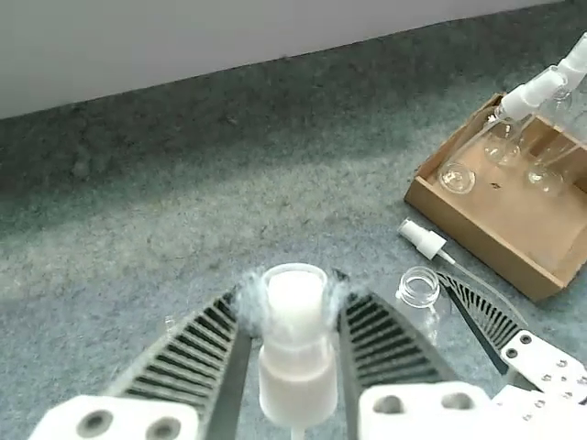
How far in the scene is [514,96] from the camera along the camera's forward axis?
1.045 ft

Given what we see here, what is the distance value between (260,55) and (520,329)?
0.396 metres

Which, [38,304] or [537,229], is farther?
[537,229]

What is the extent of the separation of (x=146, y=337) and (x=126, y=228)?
0.105 meters

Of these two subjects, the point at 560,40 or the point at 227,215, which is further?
the point at 560,40

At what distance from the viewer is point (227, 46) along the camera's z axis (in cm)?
45.5

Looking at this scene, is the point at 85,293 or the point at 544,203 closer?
the point at 85,293

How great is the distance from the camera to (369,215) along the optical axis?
0.404 metres

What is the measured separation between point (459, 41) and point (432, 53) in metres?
0.045

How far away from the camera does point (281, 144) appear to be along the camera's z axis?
0.438m

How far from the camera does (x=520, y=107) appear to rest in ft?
1.045

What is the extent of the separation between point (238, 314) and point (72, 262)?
1.029 ft

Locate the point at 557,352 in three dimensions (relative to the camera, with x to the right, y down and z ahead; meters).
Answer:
(0.120, 0.062, 0.189)

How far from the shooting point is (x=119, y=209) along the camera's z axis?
0.394 meters

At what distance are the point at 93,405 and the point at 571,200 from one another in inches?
18.64

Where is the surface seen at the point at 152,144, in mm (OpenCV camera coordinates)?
(-146, -76, 430)

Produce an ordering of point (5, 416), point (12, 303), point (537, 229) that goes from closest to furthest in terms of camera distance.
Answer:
point (5, 416)
point (12, 303)
point (537, 229)

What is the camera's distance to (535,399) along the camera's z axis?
0.176m

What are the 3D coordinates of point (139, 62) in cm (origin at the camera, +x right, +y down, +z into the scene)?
(-16.1, -16.2, 43.6)

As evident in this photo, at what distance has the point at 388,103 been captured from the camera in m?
0.471

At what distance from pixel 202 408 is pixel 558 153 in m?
0.456

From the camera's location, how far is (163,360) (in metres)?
0.092

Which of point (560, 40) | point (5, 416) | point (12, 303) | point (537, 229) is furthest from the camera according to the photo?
point (560, 40)
